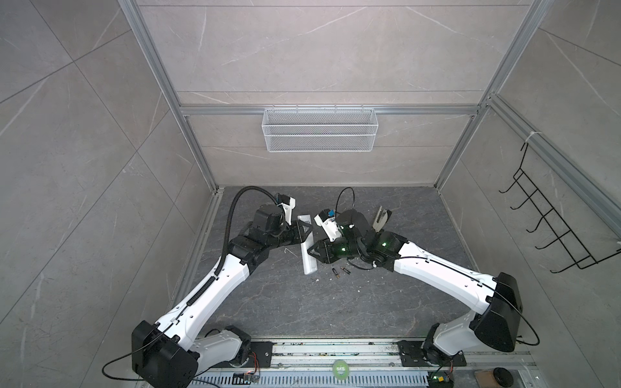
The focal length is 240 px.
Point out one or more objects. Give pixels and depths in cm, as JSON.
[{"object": "aluminium mounting rail", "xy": [307, 356], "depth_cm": 76.0}, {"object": "small white bent wire", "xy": [286, 248], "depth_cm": 99.9}]
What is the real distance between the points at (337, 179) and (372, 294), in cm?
59.6
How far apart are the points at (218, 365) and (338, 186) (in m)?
0.890
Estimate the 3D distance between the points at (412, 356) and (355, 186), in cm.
76.9
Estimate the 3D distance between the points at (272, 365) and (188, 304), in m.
0.460
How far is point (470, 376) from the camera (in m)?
0.719
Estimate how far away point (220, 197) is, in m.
1.200
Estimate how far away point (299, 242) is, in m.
0.654
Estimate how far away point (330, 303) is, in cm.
85.4
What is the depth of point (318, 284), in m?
0.898
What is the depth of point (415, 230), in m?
1.060
